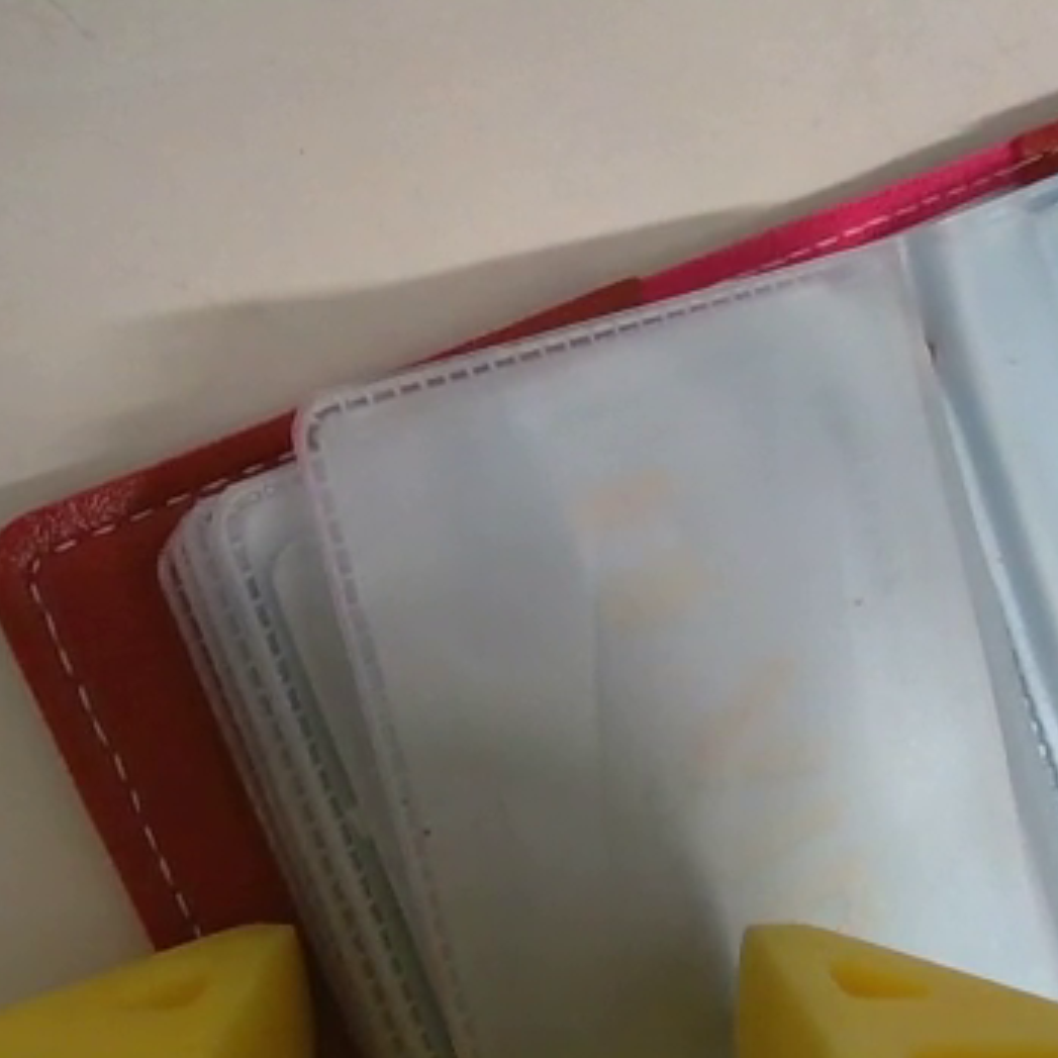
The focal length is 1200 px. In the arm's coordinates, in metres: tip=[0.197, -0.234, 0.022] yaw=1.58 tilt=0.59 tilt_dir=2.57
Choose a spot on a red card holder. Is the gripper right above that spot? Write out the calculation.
Red card holder: pixel (116, 680)
Spot straight below the gripper: (513, 980)
Error right in the picture ≈ -0.030 m
Error up in the picture ≈ 0.024 m
Picture right, in the arm's axes = (cos(yaw), sin(yaw)) = (cos(1.58), sin(1.58)) = (-0.009, 1.000)
Picture up, in the arm's axes = (-sin(yaw), cos(yaw)) = (-1.000, -0.009)
Move = error right × picture right + error up × picture up = -0.030 × (-0.009, 1.000) + 0.024 × (-1.000, -0.009) = (-0.024, -0.030) m
Goal = tip + move = (0.197, -0.234) + (-0.024, -0.030) = (0.173, -0.264) m
Length of the move = √((-0.024)² + (-0.030)²) = 0.038 m
Lined up (within 0.02 m)? 0.038 ≥ 0.02, so no
